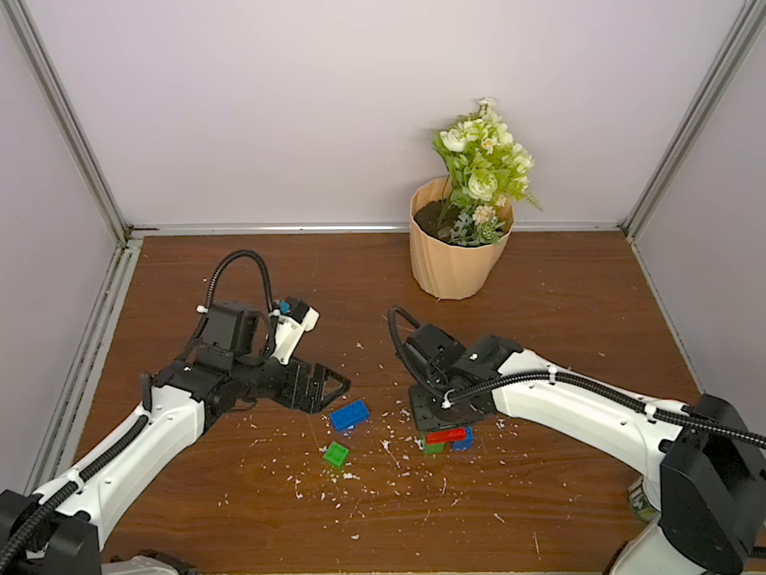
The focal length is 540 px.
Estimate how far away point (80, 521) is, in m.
0.43
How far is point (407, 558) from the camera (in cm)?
80.1
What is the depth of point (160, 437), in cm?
53.2
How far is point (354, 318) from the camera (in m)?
1.08
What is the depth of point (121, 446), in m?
0.49
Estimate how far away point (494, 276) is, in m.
1.10
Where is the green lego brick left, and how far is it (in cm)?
(336, 454), 88.4 cm
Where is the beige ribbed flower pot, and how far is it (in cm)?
(445, 270), 100.3 cm
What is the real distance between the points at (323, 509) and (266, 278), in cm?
39.0
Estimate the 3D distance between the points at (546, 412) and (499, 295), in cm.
59.0
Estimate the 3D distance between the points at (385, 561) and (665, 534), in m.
0.43
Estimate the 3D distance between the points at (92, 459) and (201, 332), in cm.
21.8
